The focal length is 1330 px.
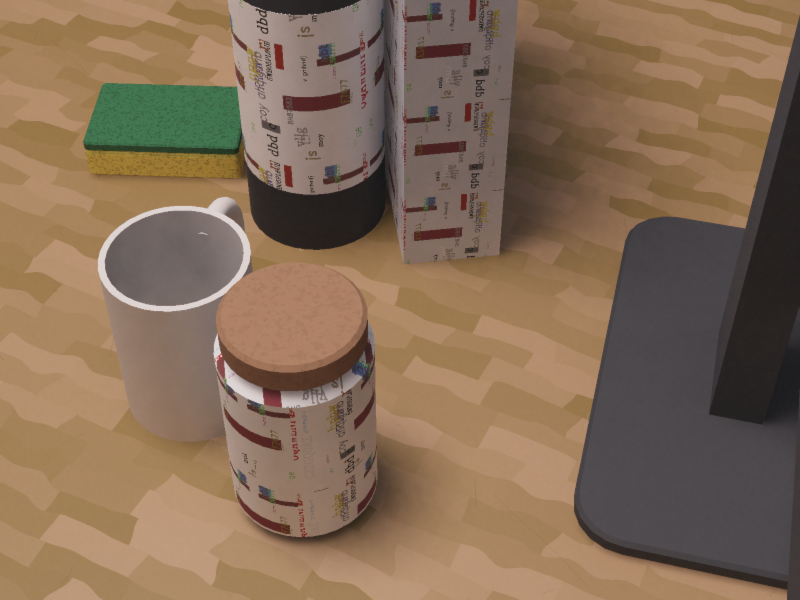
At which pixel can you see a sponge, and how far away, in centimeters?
(166, 131), 75.3 centimeters

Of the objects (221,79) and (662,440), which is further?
(221,79)

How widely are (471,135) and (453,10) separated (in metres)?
0.07

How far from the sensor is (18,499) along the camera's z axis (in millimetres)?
606

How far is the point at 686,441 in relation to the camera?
61.7 cm

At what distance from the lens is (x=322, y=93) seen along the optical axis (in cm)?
64.7

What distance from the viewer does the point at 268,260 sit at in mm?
715

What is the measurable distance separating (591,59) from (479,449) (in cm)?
32.2

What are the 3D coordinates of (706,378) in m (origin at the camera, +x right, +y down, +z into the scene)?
(0.149, 0.038, 0.644)

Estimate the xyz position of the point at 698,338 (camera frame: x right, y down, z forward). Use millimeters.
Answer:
(149, 19, 662)

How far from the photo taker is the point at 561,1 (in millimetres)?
889

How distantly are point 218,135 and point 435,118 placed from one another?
160 mm

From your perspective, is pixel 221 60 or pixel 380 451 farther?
pixel 221 60

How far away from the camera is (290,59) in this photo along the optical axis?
0.63m

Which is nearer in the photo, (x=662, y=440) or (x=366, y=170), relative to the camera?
(x=662, y=440)

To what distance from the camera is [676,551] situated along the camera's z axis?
575mm

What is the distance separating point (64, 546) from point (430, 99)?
10.49 inches

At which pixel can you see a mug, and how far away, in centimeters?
(179, 335), 57.6 centimeters

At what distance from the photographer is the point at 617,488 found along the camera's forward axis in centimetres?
59.8
